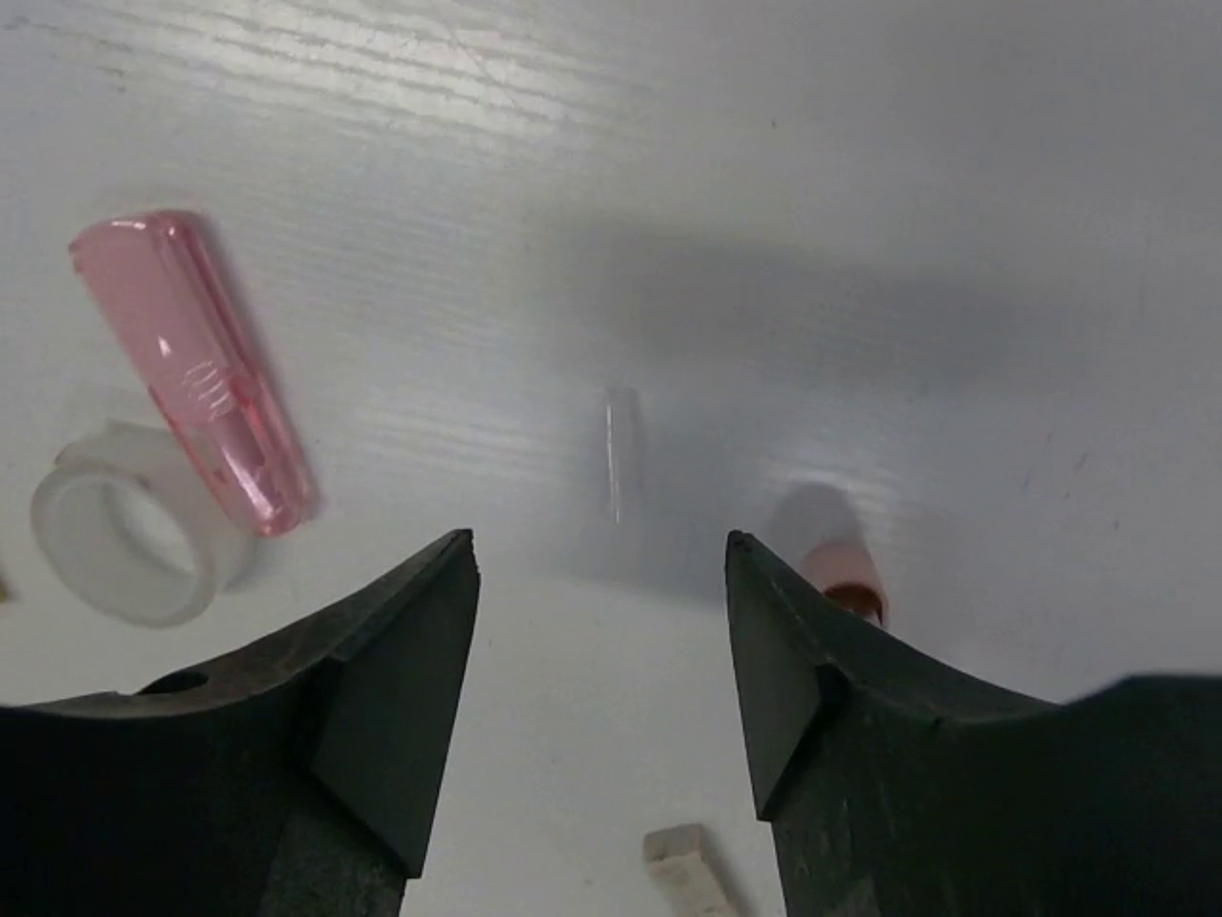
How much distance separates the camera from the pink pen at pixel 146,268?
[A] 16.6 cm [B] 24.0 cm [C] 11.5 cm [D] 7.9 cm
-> A
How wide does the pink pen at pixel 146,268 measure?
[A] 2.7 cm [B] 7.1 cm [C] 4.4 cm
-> A
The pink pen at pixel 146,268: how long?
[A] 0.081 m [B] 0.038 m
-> A
